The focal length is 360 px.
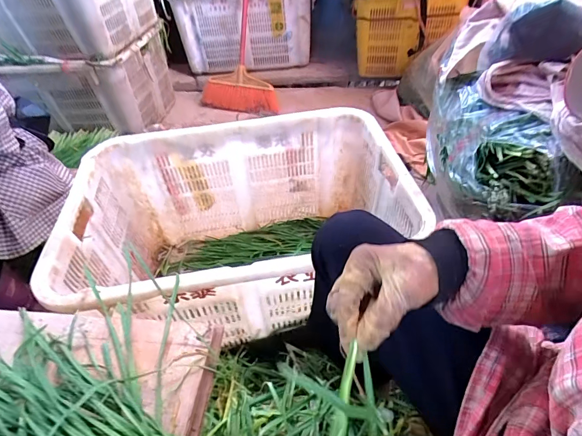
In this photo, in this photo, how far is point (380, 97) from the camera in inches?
60.05

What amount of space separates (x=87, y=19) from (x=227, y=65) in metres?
0.680

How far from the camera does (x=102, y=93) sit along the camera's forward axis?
1.304m

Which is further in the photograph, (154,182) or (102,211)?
(154,182)

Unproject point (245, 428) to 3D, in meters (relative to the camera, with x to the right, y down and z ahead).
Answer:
(-0.063, 0.290, 0.500)

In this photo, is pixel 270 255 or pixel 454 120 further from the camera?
pixel 270 255

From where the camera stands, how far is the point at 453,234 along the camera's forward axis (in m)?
0.316

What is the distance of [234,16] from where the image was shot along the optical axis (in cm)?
159.9

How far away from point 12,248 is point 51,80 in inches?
30.99

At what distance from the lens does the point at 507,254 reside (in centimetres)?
31.8

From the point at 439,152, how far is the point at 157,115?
1191mm

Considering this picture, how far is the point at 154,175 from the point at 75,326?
521 mm

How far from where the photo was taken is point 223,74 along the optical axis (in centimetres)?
167.4

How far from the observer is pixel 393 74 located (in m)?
1.633

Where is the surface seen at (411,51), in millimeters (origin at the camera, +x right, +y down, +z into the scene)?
(502, -698, 1519)

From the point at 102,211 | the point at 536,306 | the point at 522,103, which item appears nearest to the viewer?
the point at 536,306

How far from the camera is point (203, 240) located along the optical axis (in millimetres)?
1073

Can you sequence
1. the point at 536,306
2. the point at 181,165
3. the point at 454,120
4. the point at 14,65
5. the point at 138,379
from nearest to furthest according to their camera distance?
the point at 536,306 < the point at 138,379 < the point at 454,120 < the point at 181,165 < the point at 14,65

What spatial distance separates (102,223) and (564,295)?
821 millimetres

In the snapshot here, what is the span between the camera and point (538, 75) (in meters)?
0.645

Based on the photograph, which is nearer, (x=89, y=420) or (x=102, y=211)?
(x=89, y=420)

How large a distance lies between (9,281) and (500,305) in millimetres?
986

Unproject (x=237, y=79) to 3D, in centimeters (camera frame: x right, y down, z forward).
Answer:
(-23.6, -61.8, 162.1)
